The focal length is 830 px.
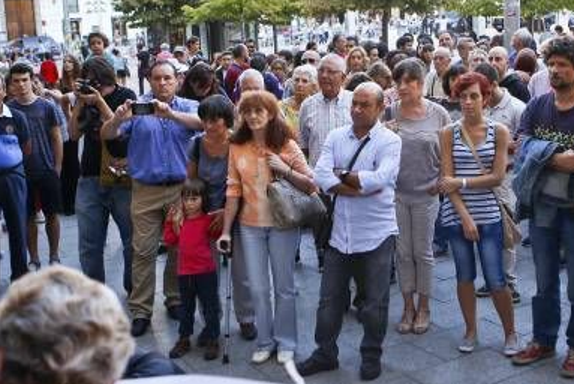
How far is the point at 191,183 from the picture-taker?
20.2 feet

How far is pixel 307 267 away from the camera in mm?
8075

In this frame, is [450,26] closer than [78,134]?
No

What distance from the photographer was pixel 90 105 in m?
7.10

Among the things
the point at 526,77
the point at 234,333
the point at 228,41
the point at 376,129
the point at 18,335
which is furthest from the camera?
the point at 228,41

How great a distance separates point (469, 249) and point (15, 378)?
4233 mm

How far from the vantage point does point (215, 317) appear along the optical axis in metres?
6.16

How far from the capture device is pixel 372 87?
548 centimetres

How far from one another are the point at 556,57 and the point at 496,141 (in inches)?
30.3

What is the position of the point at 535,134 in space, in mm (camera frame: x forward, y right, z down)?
(5320, 1642, -379)

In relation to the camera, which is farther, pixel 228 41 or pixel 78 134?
pixel 228 41

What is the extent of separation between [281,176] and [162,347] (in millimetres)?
1656

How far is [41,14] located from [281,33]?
15.6 meters

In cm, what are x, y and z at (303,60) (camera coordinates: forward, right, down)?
(1218, 25, -193)

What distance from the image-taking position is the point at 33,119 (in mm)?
7806

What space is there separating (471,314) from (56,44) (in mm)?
39126

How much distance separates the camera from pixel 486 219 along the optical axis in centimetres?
559

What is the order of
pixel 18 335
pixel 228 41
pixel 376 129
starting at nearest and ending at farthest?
pixel 18 335 → pixel 376 129 → pixel 228 41

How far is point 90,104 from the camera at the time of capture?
7.09m

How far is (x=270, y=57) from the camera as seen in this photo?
1314 cm

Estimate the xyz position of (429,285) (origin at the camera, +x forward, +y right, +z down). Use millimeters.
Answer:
(6103, 1055, 695)

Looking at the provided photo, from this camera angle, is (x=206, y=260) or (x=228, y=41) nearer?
(x=206, y=260)

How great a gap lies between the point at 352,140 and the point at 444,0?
21057 mm
